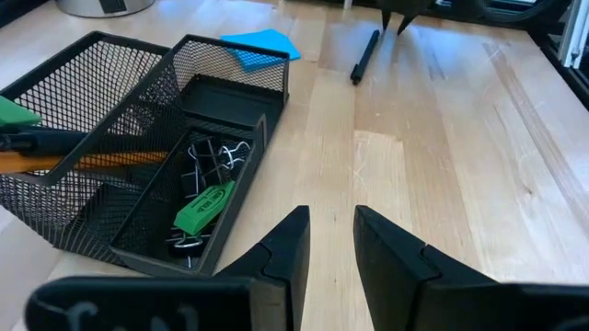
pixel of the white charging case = White charging case not found.
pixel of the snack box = No snack box in view.
